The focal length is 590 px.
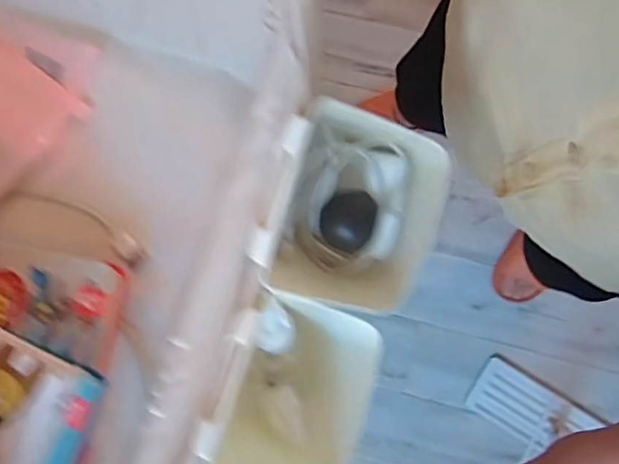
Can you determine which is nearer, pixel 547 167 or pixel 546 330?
pixel 547 167

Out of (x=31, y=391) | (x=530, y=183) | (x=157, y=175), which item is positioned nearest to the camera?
(x=31, y=391)

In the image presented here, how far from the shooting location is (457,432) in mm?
1216

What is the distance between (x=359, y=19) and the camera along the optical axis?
1298 millimetres

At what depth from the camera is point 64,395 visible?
0.346 metres

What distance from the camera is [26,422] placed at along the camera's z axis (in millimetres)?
339

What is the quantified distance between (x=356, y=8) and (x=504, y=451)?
1.004 meters

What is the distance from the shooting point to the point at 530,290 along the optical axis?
118.8 centimetres

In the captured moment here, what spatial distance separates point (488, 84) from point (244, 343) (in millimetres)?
228

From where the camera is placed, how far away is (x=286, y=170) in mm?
344

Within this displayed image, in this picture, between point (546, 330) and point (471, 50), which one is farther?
point (546, 330)

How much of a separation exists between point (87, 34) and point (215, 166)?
13.3 centimetres

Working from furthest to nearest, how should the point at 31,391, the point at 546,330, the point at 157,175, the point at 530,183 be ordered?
1. the point at 546,330
2. the point at 157,175
3. the point at 530,183
4. the point at 31,391

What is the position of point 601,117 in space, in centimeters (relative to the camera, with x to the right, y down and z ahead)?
(12.7, -5.0, 24.8)

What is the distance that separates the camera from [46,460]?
0.353 m

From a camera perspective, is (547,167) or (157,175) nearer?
(547,167)

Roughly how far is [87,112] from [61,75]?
0.034 metres

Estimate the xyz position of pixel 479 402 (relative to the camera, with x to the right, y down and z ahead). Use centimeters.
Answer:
(35.2, 35.2, 120.0)

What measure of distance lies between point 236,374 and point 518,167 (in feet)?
0.735

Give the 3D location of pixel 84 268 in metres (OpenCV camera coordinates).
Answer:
(-0.145, 0.023, 0.390)

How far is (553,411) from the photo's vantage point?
115.4 centimetres

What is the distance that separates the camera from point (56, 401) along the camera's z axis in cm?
34.4

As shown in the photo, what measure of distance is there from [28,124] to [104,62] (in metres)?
0.070
